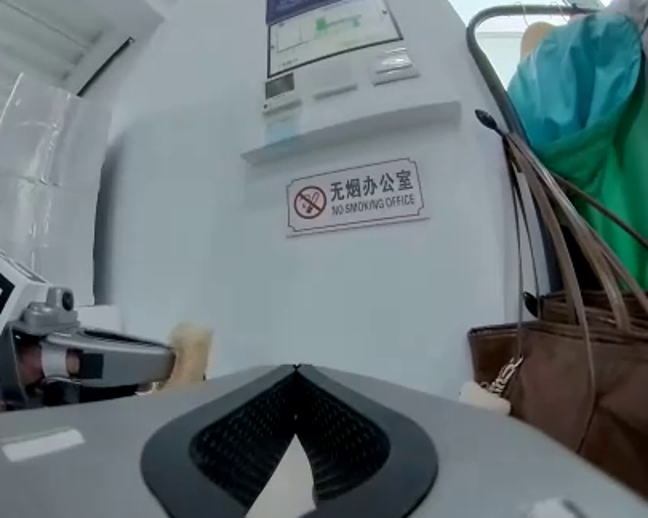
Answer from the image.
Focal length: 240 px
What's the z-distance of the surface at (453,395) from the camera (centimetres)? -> 34.0 cm
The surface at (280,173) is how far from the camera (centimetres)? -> 46.6 cm
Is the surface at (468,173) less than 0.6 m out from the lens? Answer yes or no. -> yes
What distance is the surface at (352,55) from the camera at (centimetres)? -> 38.6 cm
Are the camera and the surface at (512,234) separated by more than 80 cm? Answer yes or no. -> no
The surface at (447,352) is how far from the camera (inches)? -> 13.9 in
